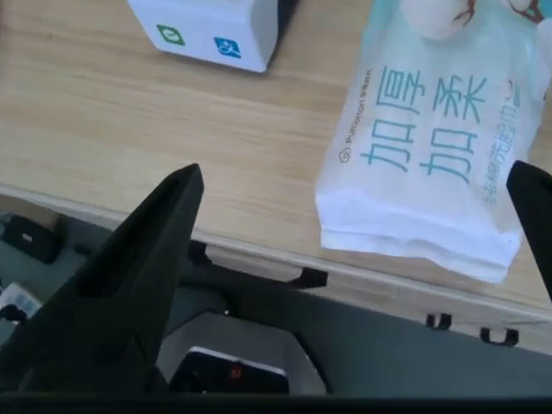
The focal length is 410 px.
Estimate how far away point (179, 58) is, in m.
0.32
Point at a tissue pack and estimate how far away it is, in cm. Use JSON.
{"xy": [441, 131], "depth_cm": 19.8}
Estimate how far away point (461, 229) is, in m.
0.19
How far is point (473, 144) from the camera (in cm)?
19.4
